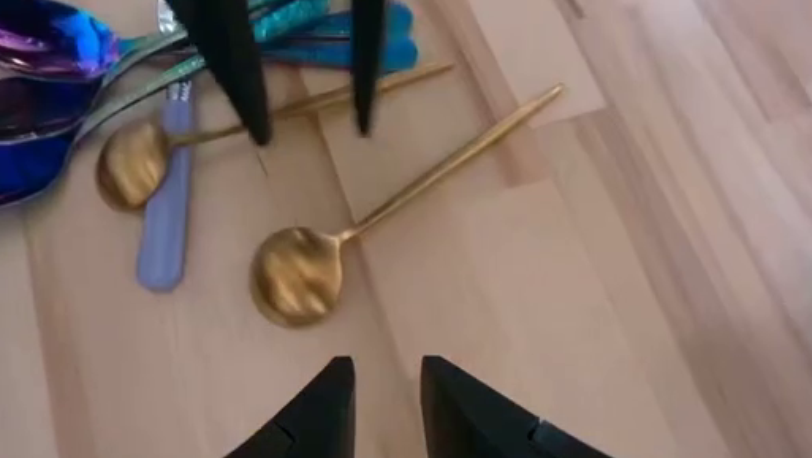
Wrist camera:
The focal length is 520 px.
Question: When a scanner sweeps this picture from top to bottom, does it reach the gold spoon at (x=298, y=260) later than the gold handle at (x=493, y=135)?
A) no B) yes
Answer: B) yes

Question: Sliding the gold spoon at (x=298, y=260) straight sideways in the image until it meets the gold handle at (x=493, y=135), which direction would it travel: left or right?
A) right B) left
Answer: A) right

Question: If the gold spoon at (x=298, y=260) were pushed directly away from the gold handle at (x=493, y=135), would it move to the right or left in the image?
A) right B) left
Answer: B) left

